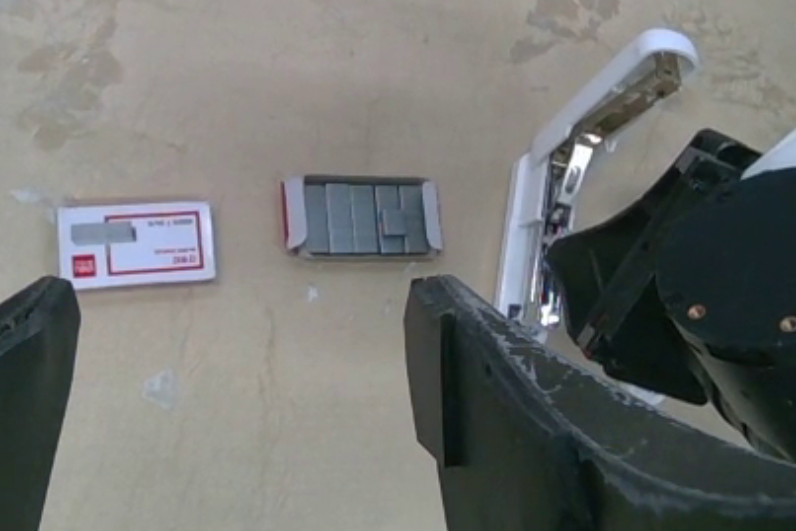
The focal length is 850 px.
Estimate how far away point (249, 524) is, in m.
0.376
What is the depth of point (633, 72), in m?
0.383
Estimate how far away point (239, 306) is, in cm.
40.1
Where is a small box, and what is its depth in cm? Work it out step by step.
Pixel: (129, 243)
Endpoints: (60, 248), (212, 238)
Apparent size = sqrt((212 - 60)^2 + (248 - 238)^2) = 152 px
Actual size: about 6.7 cm
Depth = focal length * actual size / apparent size = 850 * 6.7 / 152 = 37.5 cm
